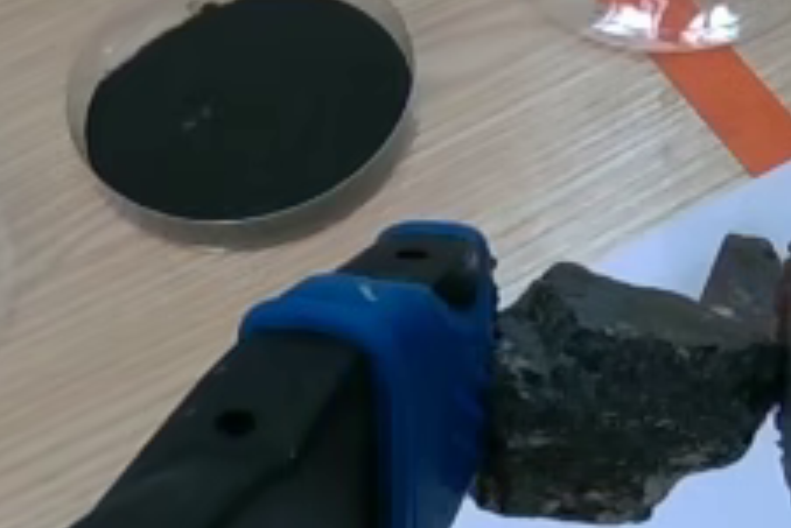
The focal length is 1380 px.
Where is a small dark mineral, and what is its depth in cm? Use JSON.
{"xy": [624, 393], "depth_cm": 14.0}
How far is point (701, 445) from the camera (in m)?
0.142
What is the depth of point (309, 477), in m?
0.103
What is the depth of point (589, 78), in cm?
35.9
